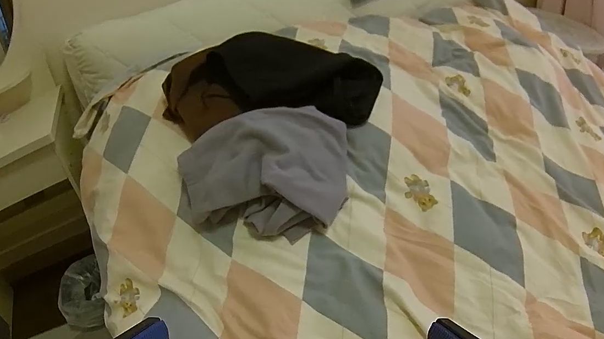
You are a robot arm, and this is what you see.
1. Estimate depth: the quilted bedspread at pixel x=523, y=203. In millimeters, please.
652 mm
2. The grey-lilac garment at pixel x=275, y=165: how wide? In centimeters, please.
27.3 cm
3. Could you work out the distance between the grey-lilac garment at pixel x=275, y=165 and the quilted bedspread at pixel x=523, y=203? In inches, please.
17.3 in
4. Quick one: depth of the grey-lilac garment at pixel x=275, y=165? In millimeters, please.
608 mm
